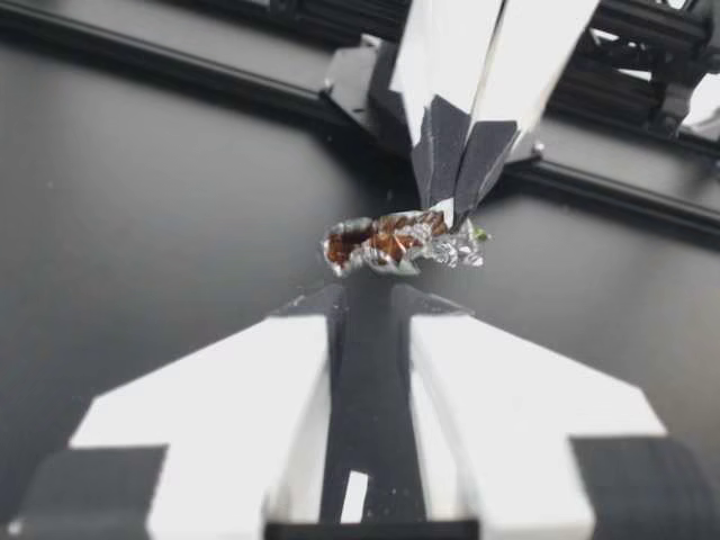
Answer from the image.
The z-distance from the camera to the spot at pixel (521, 204) is 581 mm.
The straight-line distance between the spot at pixel (691, 309) and the spot at pixel (521, 204) is 151 mm.
The spot at pixel (264, 35) lies at a distance from the spot at pixel (500, 133) of about 514 mm.
